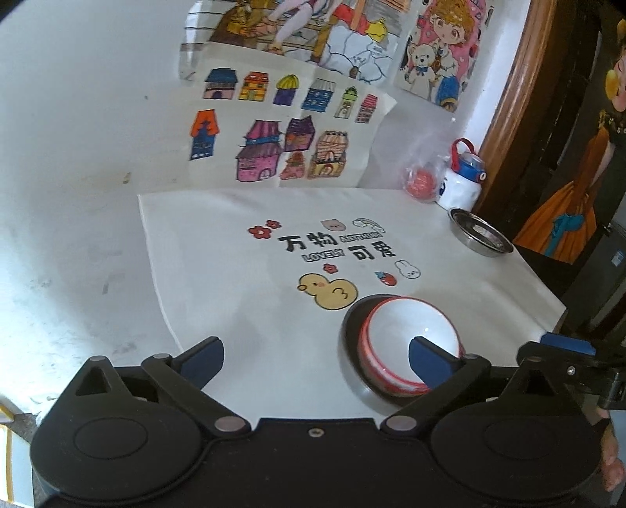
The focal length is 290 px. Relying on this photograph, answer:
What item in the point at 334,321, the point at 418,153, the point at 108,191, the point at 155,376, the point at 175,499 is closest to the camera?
the point at 175,499

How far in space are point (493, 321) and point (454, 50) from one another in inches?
23.31

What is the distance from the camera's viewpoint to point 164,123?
33.4cm

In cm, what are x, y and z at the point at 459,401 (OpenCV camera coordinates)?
(4.0, 3.7, 6.9)

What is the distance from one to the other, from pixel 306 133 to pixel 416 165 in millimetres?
313

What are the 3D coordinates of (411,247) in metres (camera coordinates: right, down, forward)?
(0.163, -0.038, 0.479)

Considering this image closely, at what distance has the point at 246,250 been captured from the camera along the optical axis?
0.353 m

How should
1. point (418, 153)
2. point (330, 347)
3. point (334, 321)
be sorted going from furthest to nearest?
point (418, 153) > point (334, 321) > point (330, 347)

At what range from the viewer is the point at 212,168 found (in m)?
0.427

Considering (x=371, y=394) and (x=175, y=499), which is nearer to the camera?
(x=175, y=499)

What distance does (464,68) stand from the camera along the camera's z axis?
0.523 meters

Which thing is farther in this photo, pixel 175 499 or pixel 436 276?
pixel 436 276

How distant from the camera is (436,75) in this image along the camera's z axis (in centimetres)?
50.9

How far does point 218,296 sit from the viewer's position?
283mm

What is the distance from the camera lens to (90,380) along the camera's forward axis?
0.229 ft

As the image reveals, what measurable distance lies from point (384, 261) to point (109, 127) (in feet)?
1.448

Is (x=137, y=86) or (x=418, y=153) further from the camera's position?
(x=418, y=153)

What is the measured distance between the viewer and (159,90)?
29.8cm

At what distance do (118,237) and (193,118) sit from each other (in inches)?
8.99

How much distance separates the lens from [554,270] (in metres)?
1.076

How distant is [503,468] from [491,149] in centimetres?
82.2

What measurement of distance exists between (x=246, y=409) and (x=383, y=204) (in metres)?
0.500

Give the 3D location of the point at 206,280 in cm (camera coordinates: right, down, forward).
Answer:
(-11.5, 1.2, 29.5)
